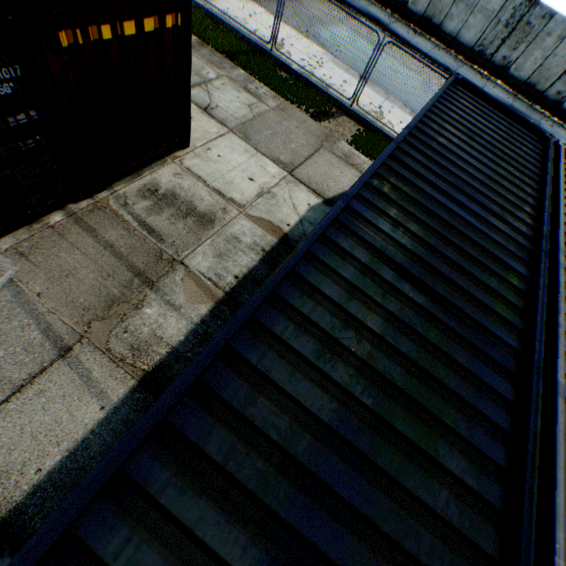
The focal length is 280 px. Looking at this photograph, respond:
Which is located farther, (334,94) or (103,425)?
(334,94)

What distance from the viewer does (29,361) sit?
13.3ft

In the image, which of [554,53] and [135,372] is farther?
[554,53]

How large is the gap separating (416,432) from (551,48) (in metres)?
23.8

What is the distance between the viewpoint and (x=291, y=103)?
9555mm

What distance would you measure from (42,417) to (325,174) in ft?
25.9

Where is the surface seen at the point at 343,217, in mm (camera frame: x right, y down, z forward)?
(656, -714, 3066)

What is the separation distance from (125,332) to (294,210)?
4583mm

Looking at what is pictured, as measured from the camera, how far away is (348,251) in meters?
2.84

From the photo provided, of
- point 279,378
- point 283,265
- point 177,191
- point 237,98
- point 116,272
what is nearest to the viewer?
point 279,378

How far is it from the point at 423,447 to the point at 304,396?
3.19ft

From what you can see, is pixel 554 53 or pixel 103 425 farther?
pixel 554 53

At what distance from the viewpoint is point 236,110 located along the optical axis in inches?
329

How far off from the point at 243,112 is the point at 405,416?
29.4 ft

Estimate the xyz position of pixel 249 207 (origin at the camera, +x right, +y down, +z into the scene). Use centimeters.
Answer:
(-78, -178, 667)

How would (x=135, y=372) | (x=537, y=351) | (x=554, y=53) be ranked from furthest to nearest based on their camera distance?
1. (x=554, y=53)
2. (x=135, y=372)
3. (x=537, y=351)

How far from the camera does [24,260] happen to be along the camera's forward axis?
468 centimetres

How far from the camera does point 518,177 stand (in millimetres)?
4840

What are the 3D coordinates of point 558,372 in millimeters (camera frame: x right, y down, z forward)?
(2639, 860, 2711)

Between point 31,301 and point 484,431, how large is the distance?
19.8 feet

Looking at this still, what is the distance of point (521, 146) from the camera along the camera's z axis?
5.57 meters

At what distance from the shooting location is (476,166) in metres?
4.57

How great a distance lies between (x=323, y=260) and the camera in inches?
106
